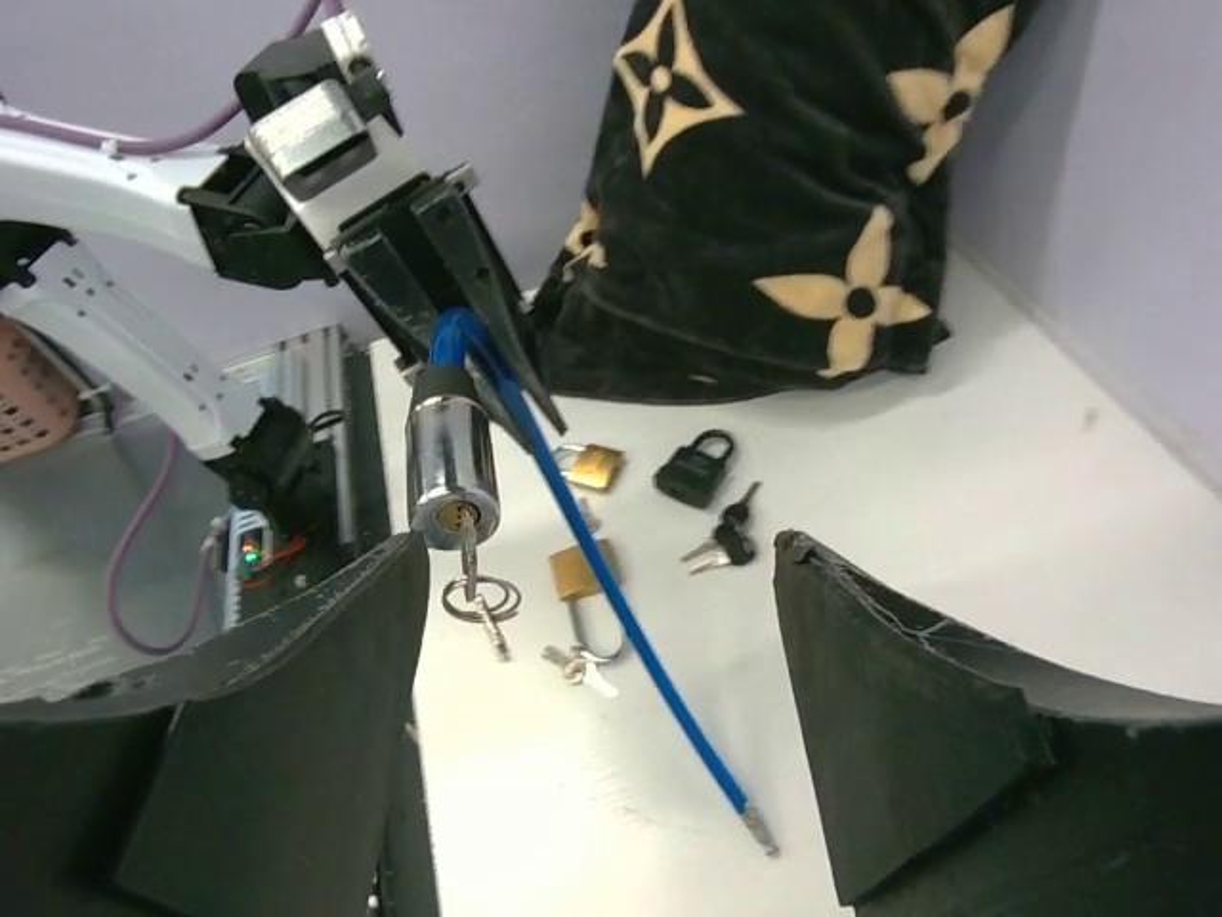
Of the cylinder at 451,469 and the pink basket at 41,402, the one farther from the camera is the pink basket.
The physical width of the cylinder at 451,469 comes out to 2 centimetres.
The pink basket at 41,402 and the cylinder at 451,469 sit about 93 centimetres from each other.
